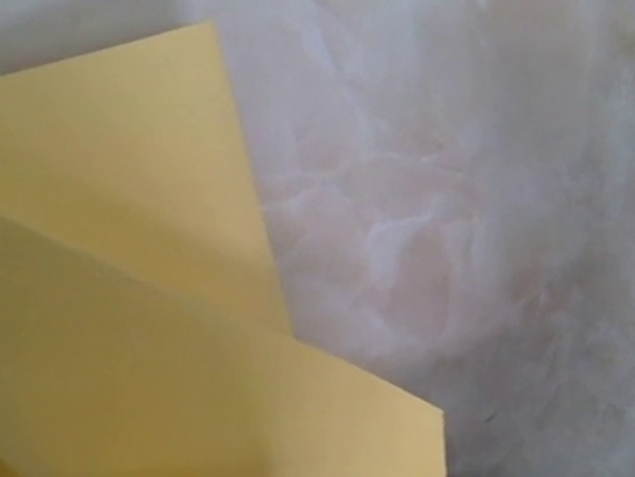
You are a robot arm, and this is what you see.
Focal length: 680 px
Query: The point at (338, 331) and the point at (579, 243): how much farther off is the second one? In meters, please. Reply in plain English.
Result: By about 0.071 meters.
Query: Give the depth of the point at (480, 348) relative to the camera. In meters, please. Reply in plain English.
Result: I'd say 0.171 meters.
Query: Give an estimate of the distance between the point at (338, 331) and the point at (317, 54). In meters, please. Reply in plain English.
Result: Somewhere around 0.052 meters.
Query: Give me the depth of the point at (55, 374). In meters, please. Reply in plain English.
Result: Its depth is about 0.082 meters.
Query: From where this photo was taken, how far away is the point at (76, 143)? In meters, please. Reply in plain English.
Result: Its depth is about 0.091 meters.
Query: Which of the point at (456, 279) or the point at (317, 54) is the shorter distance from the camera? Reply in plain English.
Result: It's the point at (317, 54).
